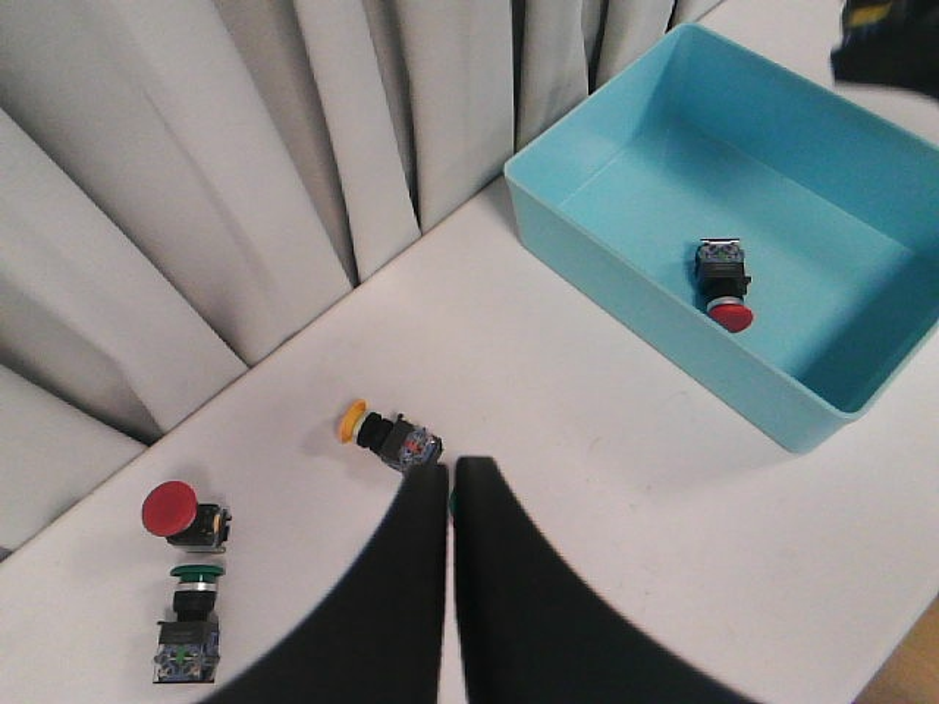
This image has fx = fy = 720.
[INFO] the turquoise box camera distance: 27.5 inches
[INFO] the red button at column 170, row 505 breadth: 1.4 inches
[INFO] camera-to-red button at column 170, row 505 distance: 19.8 inches
